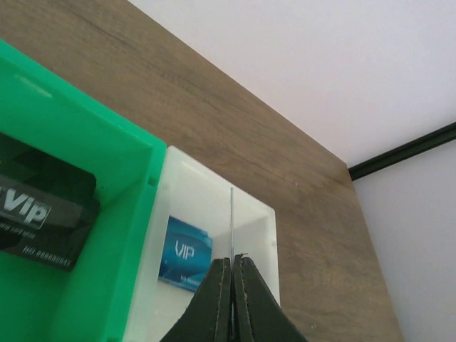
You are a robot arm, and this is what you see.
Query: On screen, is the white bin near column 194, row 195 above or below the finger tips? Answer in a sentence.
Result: The white bin near column 194, row 195 appears above the finger tips in the 2D image.
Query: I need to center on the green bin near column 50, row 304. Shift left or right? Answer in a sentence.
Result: With the gripper as reference, the green bin near column 50, row 304 sits to the left.
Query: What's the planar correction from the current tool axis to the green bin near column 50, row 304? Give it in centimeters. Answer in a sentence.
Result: In the end effector's frame, pointing the fingers straight at the green bin near column 50, row 304 calls for a shift of 11 centimeters left and 8 centimeters down.
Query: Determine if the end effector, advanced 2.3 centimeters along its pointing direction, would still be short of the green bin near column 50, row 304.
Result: yes
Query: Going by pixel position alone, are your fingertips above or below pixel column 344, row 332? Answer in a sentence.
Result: The fingertips appear above pixel column 344, row 332 in the photo.
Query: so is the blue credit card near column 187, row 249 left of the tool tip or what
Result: yes
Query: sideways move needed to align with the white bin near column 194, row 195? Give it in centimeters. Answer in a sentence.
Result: Lining my fingers up with the white bin near column 194, row 195 takes a sideways move of 3 centimeters left.
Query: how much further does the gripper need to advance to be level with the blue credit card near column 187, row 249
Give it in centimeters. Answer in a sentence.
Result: In the pointing direction, the distance still to close between the jaws and the blue credit card near column 187, row 249 is 13 centimeters.
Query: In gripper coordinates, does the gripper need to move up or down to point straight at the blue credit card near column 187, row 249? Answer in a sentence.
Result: For pointing at the blue credit card near column 187, row 249, the required vertical shift in the end effector's frame is down.
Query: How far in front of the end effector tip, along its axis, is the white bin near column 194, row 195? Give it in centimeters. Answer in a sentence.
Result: To be level with the white bin near column 194, row 195, the gripper must still advance 13 centimeters.
